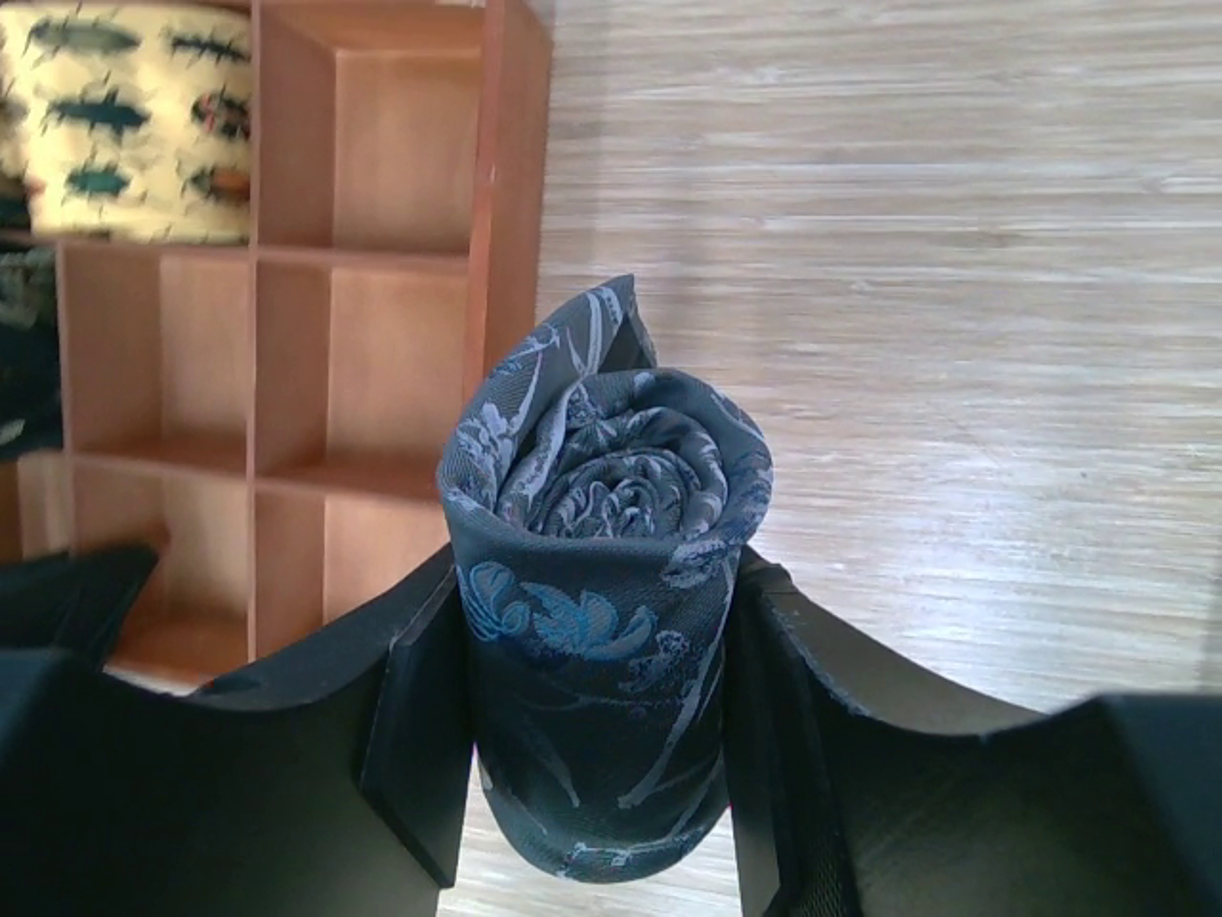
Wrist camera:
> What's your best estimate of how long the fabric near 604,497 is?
10.2 cm.
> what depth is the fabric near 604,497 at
12.4 cm.
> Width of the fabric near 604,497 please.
3.8 cm.
